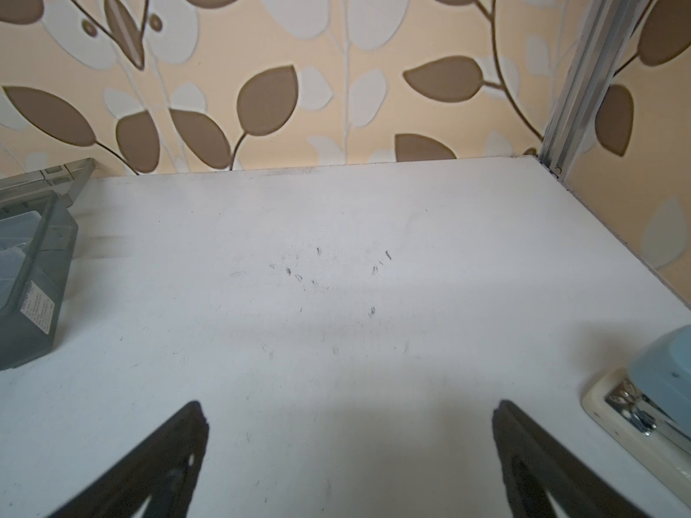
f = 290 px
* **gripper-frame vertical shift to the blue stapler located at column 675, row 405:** 3.3 centimetres down
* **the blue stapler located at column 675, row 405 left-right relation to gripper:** Right
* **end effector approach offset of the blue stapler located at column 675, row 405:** 3.1 centimetres
